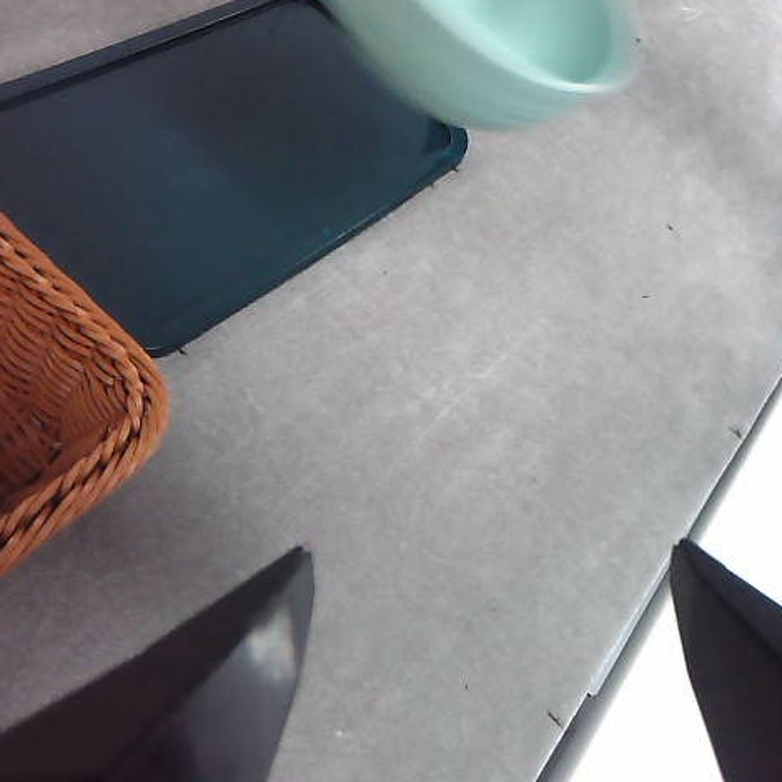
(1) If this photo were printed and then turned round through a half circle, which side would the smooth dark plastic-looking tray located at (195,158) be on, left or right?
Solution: Right
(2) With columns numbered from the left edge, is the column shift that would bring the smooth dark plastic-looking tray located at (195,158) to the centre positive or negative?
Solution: Positive
